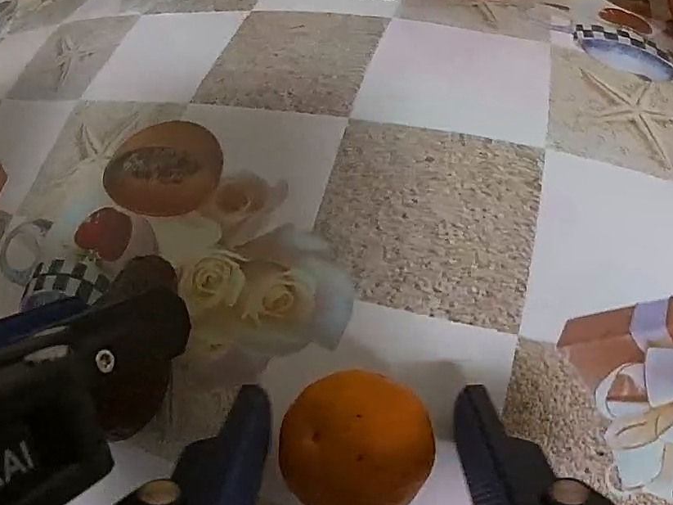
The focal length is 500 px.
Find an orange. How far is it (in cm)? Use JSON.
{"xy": [357, 448], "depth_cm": 10.0}
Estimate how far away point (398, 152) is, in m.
0.160
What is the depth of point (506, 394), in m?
0.127
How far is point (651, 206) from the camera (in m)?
0.140
